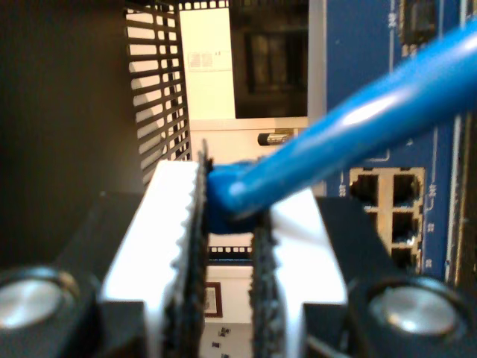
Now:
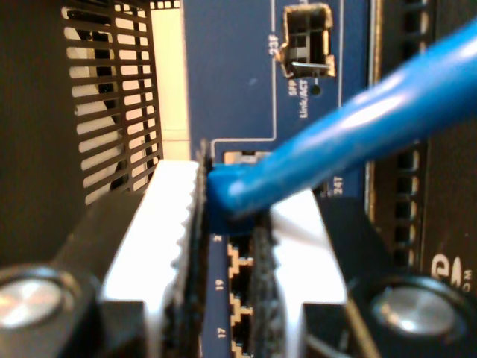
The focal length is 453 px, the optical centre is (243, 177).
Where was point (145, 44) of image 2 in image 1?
[174, 38]
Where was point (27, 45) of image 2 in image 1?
[100, 52]
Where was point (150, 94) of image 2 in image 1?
[178, 85]
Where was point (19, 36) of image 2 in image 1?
[94, 44]
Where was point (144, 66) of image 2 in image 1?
[173, 60]
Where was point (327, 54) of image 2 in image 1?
hidden
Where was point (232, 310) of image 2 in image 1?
hidden
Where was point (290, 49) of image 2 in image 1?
hidden
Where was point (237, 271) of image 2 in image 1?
hidden
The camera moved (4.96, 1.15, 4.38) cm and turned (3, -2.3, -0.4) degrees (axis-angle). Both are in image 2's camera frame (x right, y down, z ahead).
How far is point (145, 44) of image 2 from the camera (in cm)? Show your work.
In image 1: (174, 38)
Lens distortion: small
Corrected for the turn = (174, 38) rotated by (-3, 2.3, 0.4) degrees = (194, 64)
Disparity in x = 194 − 145 = 49 px
Pixels from centre = 194 − 243 = -49 px
Depth = (focal length × move right − pixels from centre × move ahead) ÷ disparity = (453 × 4.96 − (-49) × 4.38) ÷ 49 = (2246.88 − (-214.62)) ÷ 49 = 2461.5 ÷ 49 = 50.2 cm
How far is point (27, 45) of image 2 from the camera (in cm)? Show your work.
In image 1: (100, 52)
Lens distortion: small
Corrected for the turn = (100, 52) rotated by (-3, 2.3, 0.4) degrees = (122, 78)
Disparity in x = 122 − 27 = 95 px
Pixels from centre = 122 − 243 = -121 px
Depth = (focal length × move right − pixels from centre × move ahead) ÷ disparity = (453 × 4.96 − (-121) × 4.38) ÷ 95 = (2246.88 − (-529.98)) ÷ 95 = 2776.86 ÷ 95 = 29.2 cm
